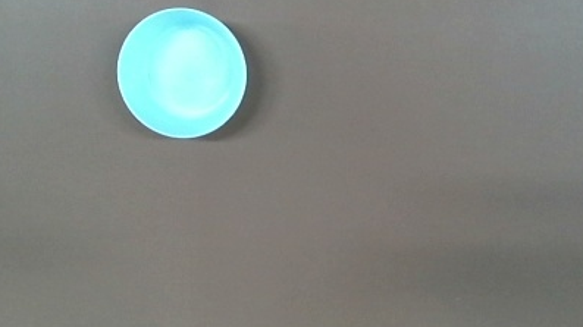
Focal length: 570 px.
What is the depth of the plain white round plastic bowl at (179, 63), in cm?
54.3
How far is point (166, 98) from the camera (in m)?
0.57
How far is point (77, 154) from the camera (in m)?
0.58
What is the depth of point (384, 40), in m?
0.56
